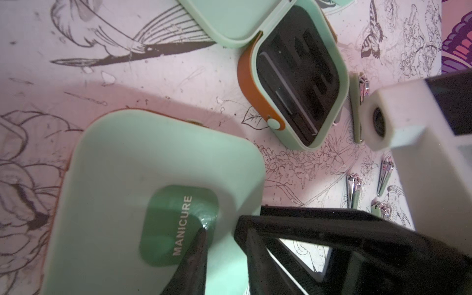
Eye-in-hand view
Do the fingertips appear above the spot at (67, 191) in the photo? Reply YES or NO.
NO.
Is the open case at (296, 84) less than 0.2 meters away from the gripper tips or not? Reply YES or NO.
YES.
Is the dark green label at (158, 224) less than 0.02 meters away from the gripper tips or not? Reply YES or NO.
NO.
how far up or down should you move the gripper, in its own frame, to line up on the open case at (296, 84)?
0.066 meters up.
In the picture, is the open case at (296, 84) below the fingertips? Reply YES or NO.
NO.
